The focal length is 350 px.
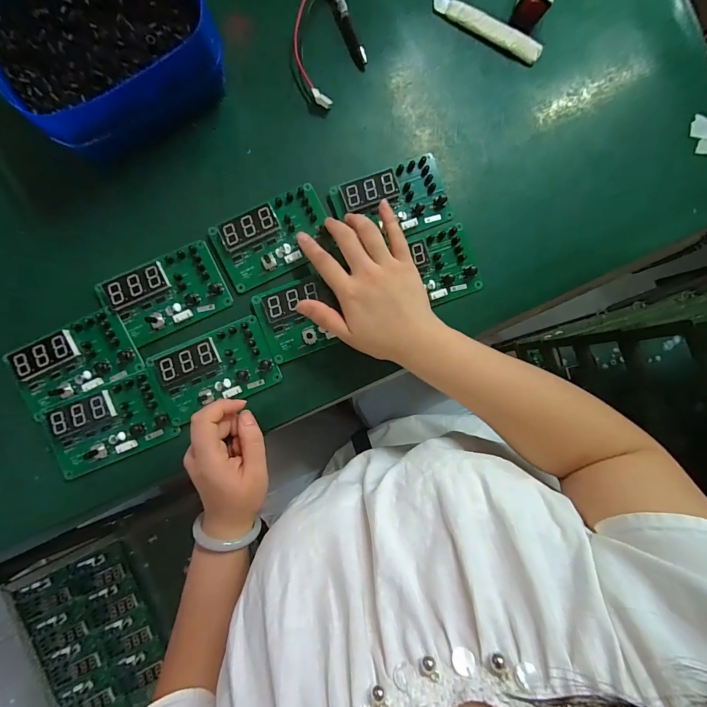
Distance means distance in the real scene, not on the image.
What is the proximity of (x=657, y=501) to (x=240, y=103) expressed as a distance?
1.805ft

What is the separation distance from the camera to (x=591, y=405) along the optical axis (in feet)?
1.073

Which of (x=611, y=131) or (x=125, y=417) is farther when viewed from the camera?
(x=611, y=131)

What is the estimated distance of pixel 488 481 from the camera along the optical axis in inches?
10.19

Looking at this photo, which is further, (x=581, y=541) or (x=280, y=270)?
(x=280, y=270)

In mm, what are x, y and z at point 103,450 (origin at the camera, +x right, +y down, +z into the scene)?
(-252, 97, 347)

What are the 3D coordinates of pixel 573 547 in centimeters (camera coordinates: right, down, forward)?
(13.5, 11.9, 22.0)

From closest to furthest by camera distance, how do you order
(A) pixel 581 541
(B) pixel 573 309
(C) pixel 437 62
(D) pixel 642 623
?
1. (D) pixel 642 623
2. (A) pixel 581 541
3. (C) pixel 437 62
4. (B) pixel 573 309

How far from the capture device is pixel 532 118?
0.391 metres

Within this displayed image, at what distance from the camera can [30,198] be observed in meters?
0.364

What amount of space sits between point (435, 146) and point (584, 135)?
172 millimetres

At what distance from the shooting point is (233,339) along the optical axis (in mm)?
360

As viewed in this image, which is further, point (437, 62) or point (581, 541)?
point (437, 62)

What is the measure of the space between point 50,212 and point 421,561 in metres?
0.502

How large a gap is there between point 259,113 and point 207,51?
7.3 centimetres

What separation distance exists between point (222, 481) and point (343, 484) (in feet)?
0.339

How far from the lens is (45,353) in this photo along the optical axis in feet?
1.114

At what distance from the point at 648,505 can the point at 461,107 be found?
431mm

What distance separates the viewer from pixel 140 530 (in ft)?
2.681

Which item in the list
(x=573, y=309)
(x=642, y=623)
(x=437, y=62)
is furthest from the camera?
(x=573, y=309)

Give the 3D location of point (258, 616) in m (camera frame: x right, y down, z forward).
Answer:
(-0.063, 0.172, 0.232)

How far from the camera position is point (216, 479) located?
0.954 ft

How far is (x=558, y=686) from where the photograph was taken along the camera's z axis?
0.168 metres
